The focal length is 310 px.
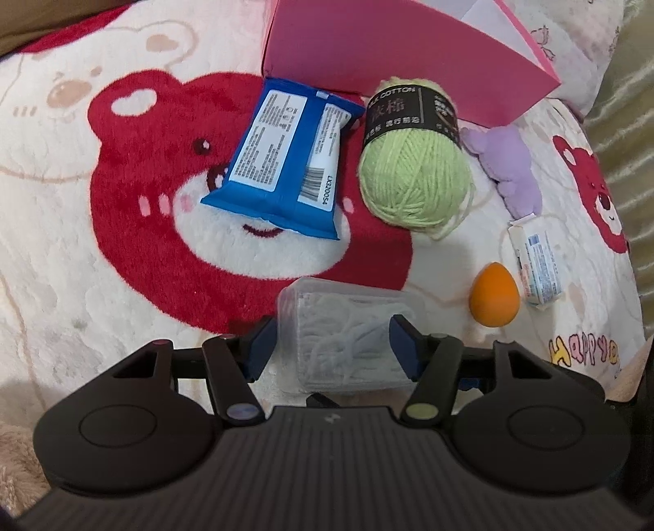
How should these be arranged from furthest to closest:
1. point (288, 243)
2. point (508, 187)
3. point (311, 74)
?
1. point (508, 187)
2. point (311, 74)
3. point (288, 243)

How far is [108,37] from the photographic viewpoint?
18.7 centimetres

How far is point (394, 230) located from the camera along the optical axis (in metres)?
0.222

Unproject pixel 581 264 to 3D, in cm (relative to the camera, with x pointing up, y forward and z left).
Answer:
(-1.7, 28.9, -32.0)

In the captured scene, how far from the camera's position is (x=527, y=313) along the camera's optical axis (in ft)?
0.776

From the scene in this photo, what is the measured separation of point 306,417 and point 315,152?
171 mm

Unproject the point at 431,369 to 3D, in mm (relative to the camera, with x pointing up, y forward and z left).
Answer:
(-33, 78, -29)

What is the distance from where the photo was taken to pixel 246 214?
6.78 inches

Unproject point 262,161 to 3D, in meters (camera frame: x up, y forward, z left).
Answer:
(0.055, 0.181, 0.041)

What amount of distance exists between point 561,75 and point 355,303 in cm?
57.4

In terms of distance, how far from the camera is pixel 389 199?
0.188 meters

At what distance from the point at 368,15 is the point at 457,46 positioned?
8.0cm

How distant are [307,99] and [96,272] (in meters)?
0.190

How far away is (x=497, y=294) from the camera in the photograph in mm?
200

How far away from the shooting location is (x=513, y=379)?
65 millimetres

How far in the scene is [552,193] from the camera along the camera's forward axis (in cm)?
31.3

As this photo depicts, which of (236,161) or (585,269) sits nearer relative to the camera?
(236,161)

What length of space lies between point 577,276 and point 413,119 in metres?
0.290

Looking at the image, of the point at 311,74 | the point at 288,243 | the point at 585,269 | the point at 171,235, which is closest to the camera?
the point at 171,235

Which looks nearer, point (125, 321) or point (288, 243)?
point (125, 321)

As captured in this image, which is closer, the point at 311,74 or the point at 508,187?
the point at 311,74

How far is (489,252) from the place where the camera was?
0.807 ft

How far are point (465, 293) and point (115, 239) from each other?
252mm
